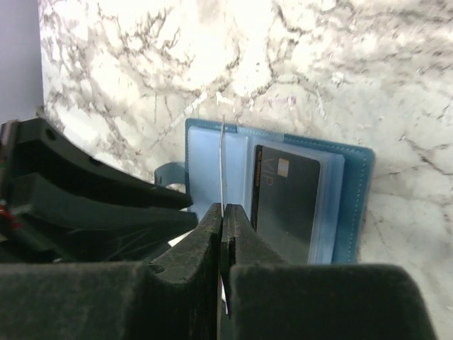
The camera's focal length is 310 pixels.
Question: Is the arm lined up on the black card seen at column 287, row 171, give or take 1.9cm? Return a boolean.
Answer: False

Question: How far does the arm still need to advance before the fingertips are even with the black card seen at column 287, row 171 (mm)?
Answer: Looks like 42mm.

